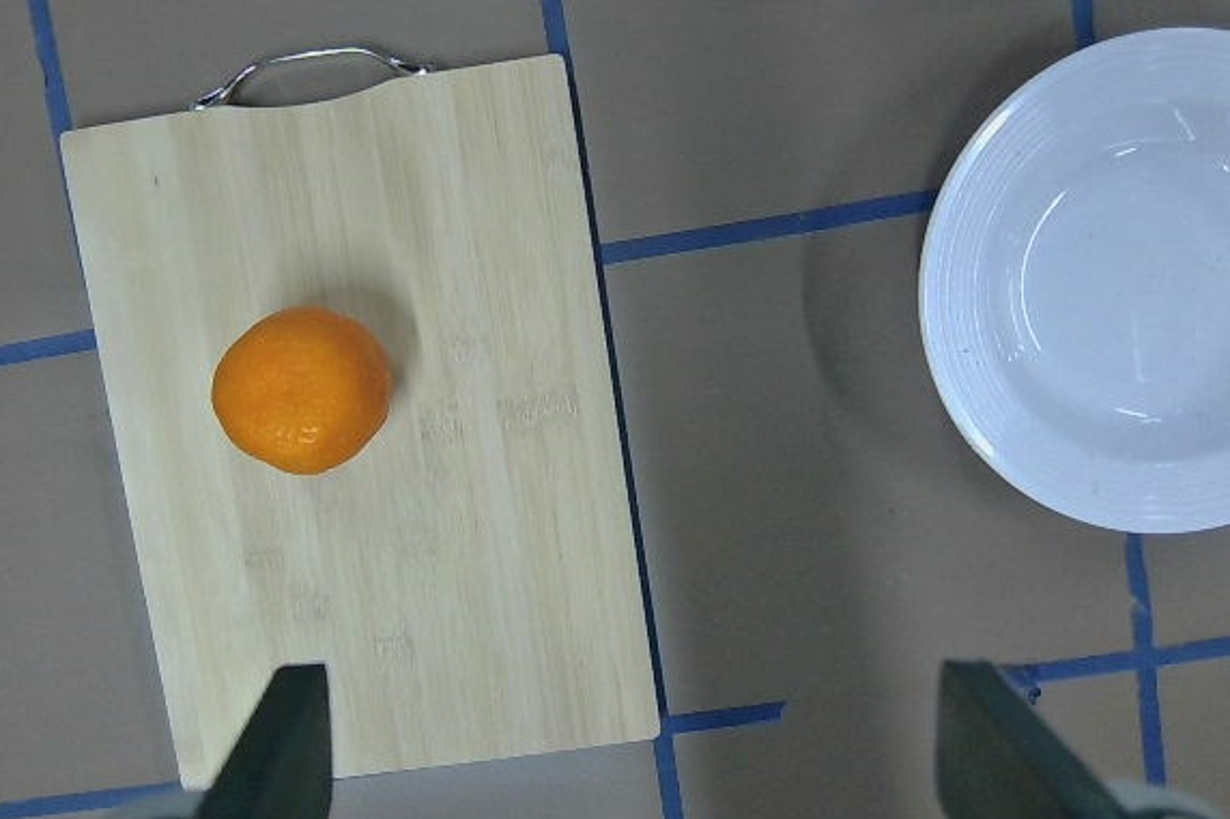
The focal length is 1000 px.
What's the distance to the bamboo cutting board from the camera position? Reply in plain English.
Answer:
Estimated at 48.9 centimeters.
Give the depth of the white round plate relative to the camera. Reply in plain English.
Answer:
It's 46.9 centimeters away.
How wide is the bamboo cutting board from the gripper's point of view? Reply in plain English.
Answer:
24.2 centimeters, roughly.
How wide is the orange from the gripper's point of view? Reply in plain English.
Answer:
I'd put it at 7.1 centimeters.
